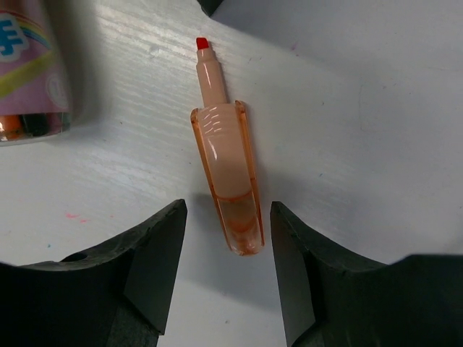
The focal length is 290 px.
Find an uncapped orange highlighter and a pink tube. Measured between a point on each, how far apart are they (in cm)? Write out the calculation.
Uncapped orange highlighter: pixel (226, 181), depth ≈ 14.2 cm
Pink tube: pixel (29, 65), depth ≈ 11.2 cm
Offset in the image plane ≈ 9.1 cm
Depth offset = 14.2 − 11.2 = 3.0 cm
Distance = √(offset in the image plane² + depth offset²) = √(9.1² + 3.0²) = 9.6 cm
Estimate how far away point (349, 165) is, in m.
0.150
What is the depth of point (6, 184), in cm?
16.5
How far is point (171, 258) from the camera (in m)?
0.119
